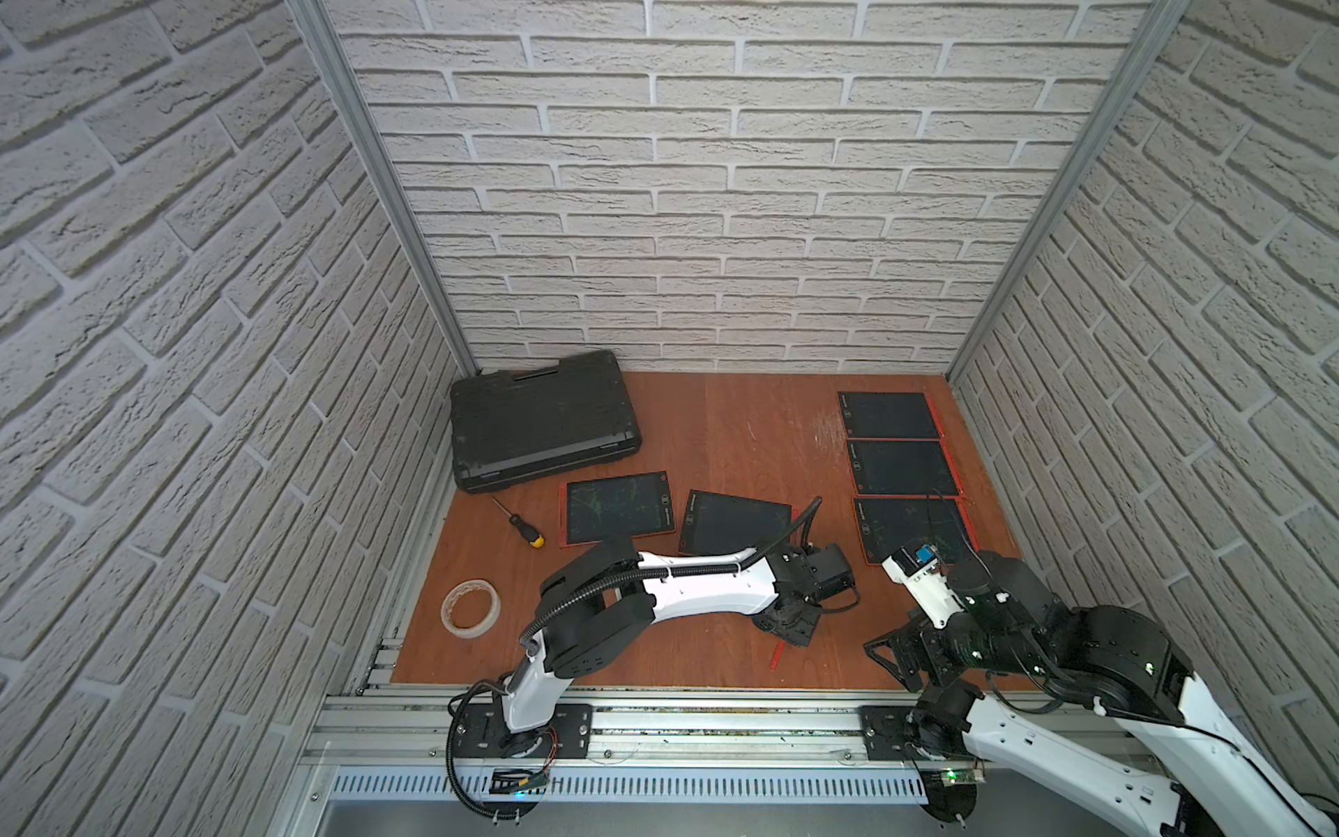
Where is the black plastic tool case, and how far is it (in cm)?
(577, 411), 107.8 cm
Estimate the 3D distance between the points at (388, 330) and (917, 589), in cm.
95.2
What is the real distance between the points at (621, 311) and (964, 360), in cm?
81.6
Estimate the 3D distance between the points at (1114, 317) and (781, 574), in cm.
69.0
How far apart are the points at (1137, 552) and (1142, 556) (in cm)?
1.1
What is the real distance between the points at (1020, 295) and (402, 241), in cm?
123.3
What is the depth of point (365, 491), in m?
0.86
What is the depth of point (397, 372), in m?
0.96
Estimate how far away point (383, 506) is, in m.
0.92
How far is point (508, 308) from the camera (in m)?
1.13
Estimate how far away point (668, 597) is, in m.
0.49
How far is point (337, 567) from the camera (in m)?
0.80
